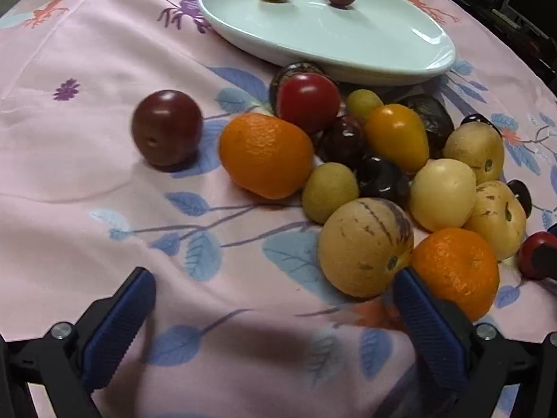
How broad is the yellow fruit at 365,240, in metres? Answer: 0.040
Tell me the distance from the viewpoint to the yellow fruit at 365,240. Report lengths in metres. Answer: 0.104
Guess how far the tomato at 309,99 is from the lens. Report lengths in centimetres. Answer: 14.1
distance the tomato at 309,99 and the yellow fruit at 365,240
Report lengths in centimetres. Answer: 7.4
